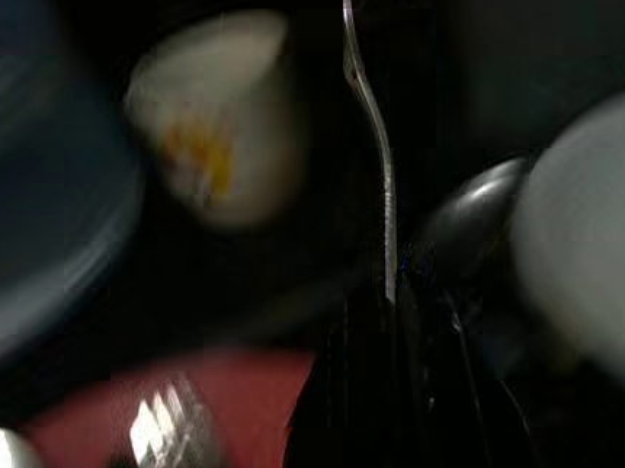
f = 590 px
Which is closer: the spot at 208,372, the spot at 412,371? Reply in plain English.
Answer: The spot at 412,371, I think.
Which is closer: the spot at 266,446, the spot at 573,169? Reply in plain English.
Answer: The spot at 266,446, I think.
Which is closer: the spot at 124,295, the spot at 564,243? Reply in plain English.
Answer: The spot at 564,243, I think.
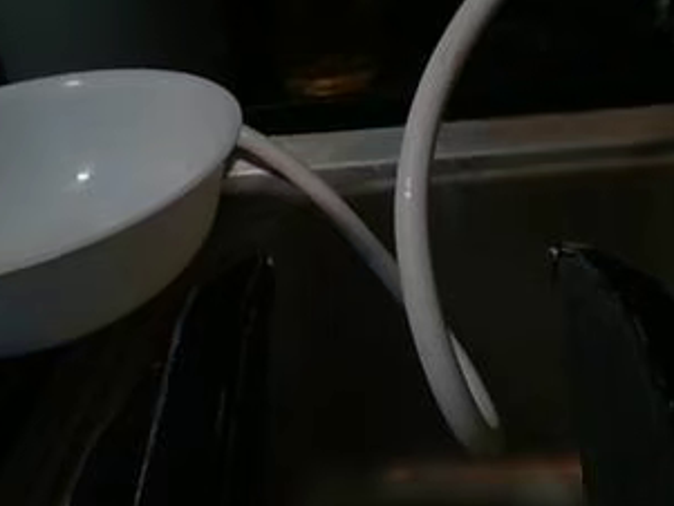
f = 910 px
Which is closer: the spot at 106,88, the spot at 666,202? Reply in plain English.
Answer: The spot at 106,88, I think.
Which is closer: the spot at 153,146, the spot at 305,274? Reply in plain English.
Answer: The spot at 153,146, I think.
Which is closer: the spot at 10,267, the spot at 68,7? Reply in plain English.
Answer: The spot at 10,267, I think.
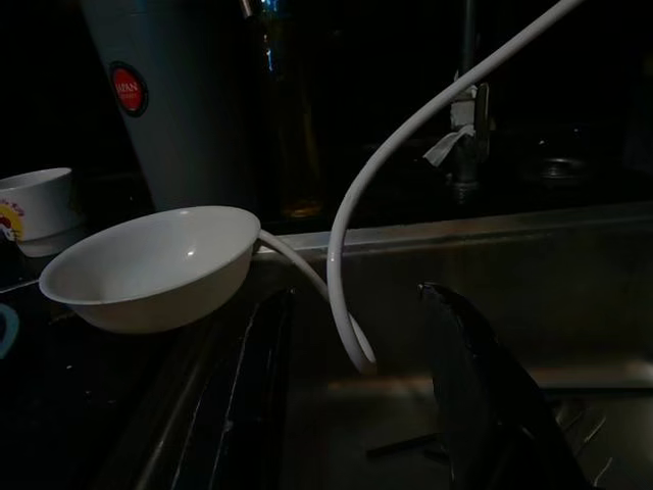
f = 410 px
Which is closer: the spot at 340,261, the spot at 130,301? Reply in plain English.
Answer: The spot at 130,301, I think.
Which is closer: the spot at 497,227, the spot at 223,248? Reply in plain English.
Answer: The spot at 223,248, I think.
